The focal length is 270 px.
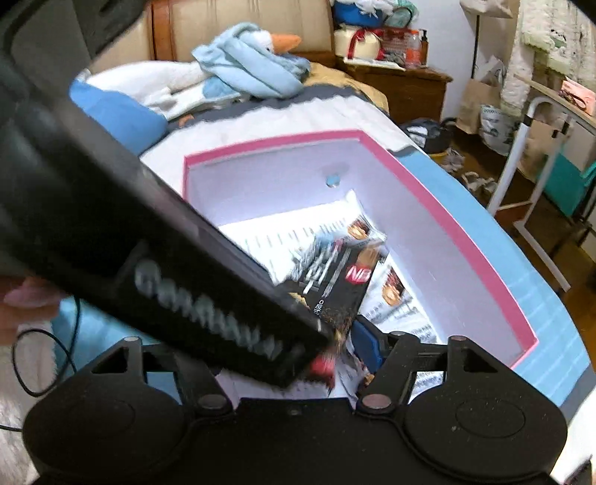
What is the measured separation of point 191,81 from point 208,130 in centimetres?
28.9

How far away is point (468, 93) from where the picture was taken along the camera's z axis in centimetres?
115.5

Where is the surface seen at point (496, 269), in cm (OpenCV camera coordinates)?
(26.5, 1.2, 29.7)

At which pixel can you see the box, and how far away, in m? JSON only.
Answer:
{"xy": [415, 230], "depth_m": 0.254}

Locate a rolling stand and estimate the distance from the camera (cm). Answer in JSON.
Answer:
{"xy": [511, 163], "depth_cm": 59.6}

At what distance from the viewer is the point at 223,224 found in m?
0.338

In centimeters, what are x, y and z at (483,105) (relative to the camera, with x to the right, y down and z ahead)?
(99.6, -81.6, 105.2)

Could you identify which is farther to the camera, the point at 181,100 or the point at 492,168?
the point at 492,168

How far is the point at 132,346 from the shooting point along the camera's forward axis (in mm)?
77

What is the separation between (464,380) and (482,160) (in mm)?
1726

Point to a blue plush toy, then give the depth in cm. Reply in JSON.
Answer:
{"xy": [253, 63], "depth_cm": 65.4}

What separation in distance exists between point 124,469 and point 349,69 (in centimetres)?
111.6

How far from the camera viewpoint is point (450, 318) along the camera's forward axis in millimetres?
223

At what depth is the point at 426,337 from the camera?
23.1 centimetres

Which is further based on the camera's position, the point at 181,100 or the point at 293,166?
the point at 181,100

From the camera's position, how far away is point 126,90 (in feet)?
2.069

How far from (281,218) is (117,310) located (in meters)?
0.310

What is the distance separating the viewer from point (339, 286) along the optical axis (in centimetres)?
16.5

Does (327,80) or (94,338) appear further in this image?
(327,80)

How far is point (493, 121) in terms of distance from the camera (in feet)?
3.371
